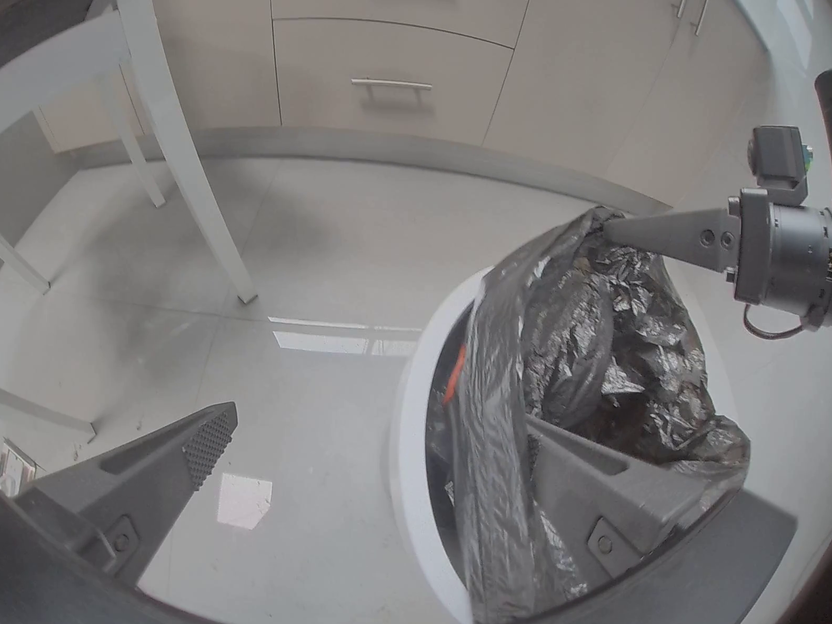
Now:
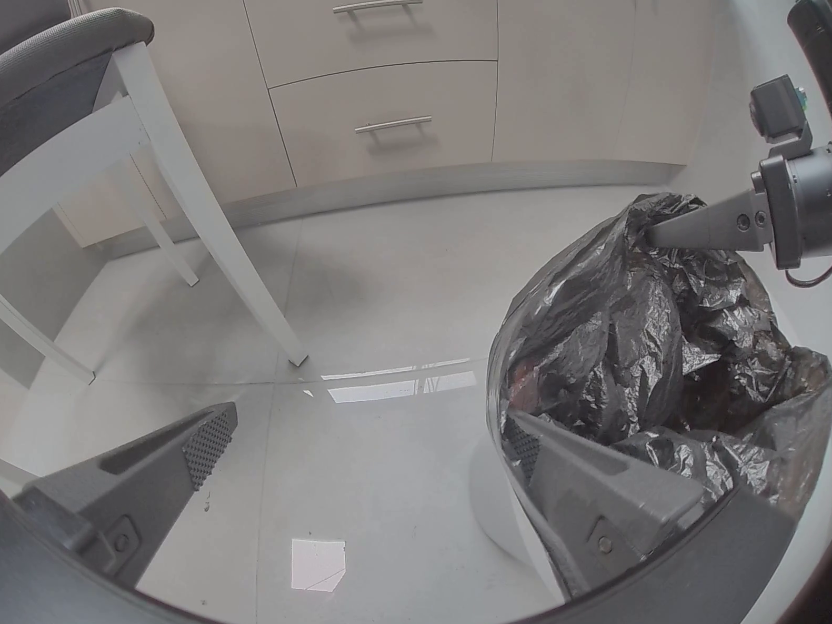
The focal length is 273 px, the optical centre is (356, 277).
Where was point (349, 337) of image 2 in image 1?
[301, 285]
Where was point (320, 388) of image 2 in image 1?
[265, 329]
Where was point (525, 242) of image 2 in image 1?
[494, 232]
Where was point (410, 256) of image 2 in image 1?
[379, 218]
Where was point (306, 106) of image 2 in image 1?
[308, 45]
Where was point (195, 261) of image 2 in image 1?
[165, 182]
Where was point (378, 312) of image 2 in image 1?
[334, 266]
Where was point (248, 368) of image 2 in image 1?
[199, 298]
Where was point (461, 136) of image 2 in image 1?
[459, 113]
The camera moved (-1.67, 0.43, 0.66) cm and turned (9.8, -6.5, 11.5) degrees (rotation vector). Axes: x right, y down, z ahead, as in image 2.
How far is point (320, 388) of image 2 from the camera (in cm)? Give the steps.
Match in image 1: (265, 329)
Lens distortion: small
With the camera's turn undone = (265, 329) rotated by (-9.8, 6.5, -11.5) degrees = (311, 392)
Parallax in x = 311 − 320 = -9 px, too small to triangulate
Depth by eye ≈ 37.7 cm
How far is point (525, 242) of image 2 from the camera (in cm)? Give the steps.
Match in image 1: (494, 232)
Lens distortion: too large to triangulate
Depth by eye ≈ 51.9 cm
